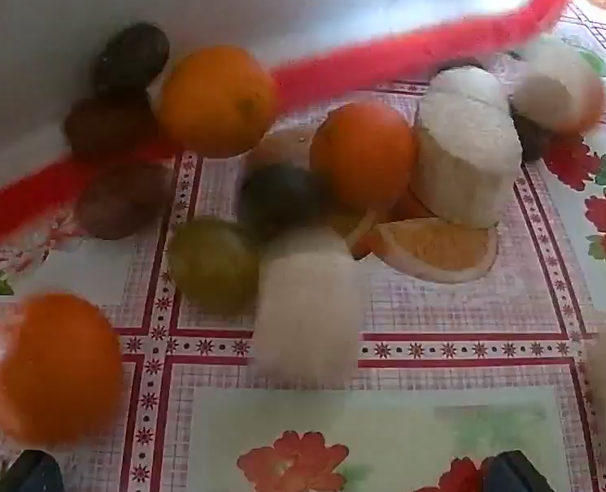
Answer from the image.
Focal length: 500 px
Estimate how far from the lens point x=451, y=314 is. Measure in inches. Estimated at 5.4 in.
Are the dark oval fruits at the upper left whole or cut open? They are whole.
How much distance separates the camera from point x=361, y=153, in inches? The depth is 5.5 in.
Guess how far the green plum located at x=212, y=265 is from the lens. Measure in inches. The camera is 4.7 in from the green plum located at x=212, y=265.
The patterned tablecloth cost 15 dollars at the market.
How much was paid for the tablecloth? 15 dollars
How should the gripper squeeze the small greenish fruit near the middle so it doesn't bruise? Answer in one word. Gently
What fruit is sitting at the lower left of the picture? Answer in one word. Orange
